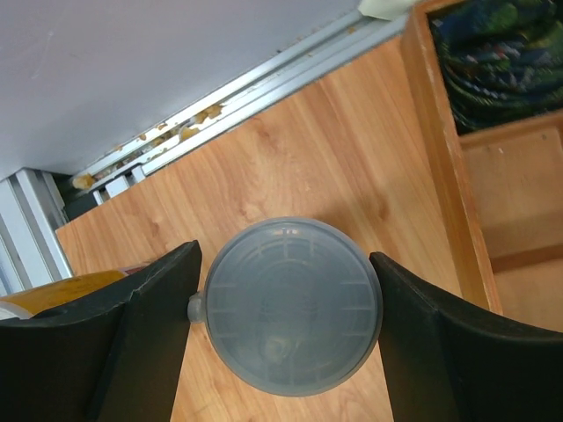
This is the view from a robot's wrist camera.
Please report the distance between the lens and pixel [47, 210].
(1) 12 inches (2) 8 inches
1
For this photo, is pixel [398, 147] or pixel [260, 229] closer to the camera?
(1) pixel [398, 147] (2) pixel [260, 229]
2
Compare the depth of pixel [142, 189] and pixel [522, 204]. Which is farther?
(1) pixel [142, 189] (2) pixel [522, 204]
1
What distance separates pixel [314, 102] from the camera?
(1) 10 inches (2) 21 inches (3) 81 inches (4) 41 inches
1
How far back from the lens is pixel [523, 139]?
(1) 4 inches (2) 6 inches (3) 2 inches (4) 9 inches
4
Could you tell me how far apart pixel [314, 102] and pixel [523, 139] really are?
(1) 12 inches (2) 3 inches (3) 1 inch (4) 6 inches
4
